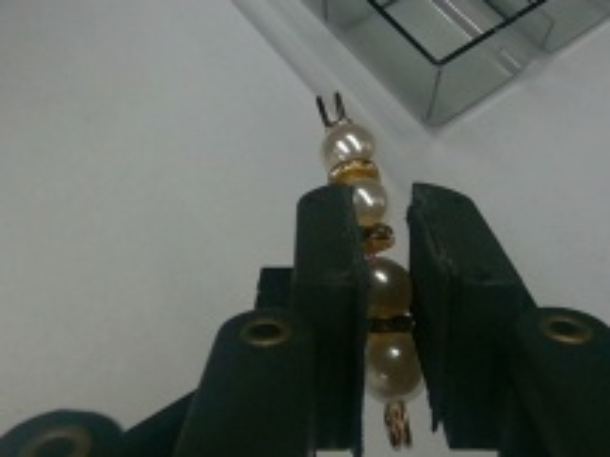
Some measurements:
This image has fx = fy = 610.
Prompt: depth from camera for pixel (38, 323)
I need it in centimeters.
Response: 20.8 cm

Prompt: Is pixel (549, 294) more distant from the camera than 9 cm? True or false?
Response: true

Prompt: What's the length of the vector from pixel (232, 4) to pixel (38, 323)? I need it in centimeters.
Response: 15.2 cm

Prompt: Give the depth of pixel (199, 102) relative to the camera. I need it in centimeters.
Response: 24.2 cm

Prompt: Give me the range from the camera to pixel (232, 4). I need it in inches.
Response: 10.4 in

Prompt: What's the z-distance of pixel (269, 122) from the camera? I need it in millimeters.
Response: 237 mm

